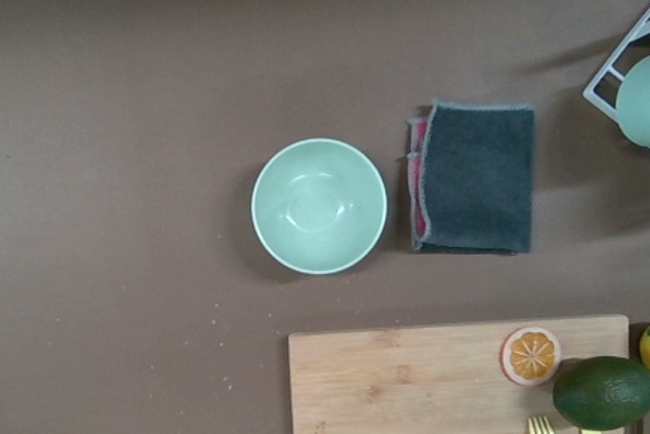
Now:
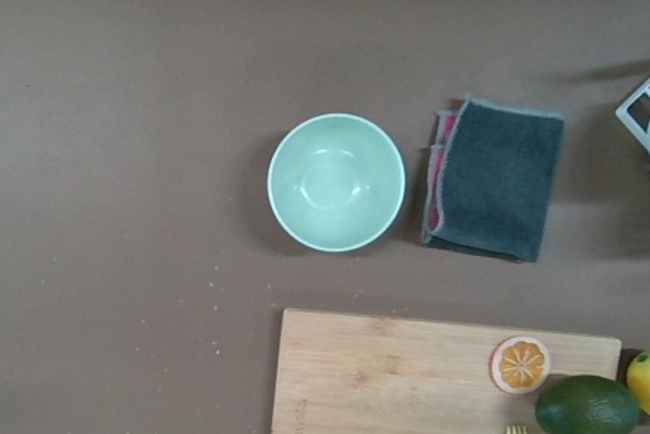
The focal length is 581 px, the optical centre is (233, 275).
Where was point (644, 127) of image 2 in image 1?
[613, 105]
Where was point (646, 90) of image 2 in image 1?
[609, 68]
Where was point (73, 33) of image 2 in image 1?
[44, 100]
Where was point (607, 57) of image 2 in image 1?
[565, 42]
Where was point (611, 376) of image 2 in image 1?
[624, 354]
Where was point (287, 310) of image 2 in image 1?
[292, 336]
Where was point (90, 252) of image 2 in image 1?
[91, 308]
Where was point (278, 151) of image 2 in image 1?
[258, 183]
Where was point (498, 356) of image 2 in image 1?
[507, 351]
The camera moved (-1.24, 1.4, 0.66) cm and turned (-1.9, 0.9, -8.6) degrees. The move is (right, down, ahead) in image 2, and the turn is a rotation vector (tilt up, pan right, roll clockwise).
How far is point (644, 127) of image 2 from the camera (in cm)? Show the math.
In image 1: (613, 105)
Lens distortion: small
Without the rotation = (613, 105) rotated by (1.9, -0.9, 8.6) degrees = (626, 144)
Parallax in x = 626 - 644 = -18 px
Pixels from centre = 626 - 233 = 393 px
Depth = (focal length * move right - pixels from centre * move ahead) / parallax = (581 * (-1.24) - 393 * 0.66) / (-18) = (-720.44 - 259.38) / (-18) = -979.82 / (-18) = 54.4 cm
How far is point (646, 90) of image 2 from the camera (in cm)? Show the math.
In image 1: (609, 68)
Lens distortion: small
Without the rotation = (609, 68) rotated by (1.9, -0.9, 8.6) degrees = (628, 107)
Parallax in x = 628 - 646 = -18 px
Pixels from centre = 628 - 233 = 395 px
Depth = (focal length * move right - pixels from centre * move ahead) / parallax = (581 * (-1.24) - 395 * 0.66) / (-18) = (-720.44 - 260.7) / (-18) = -981.14 / (-18) = 54.5 cm
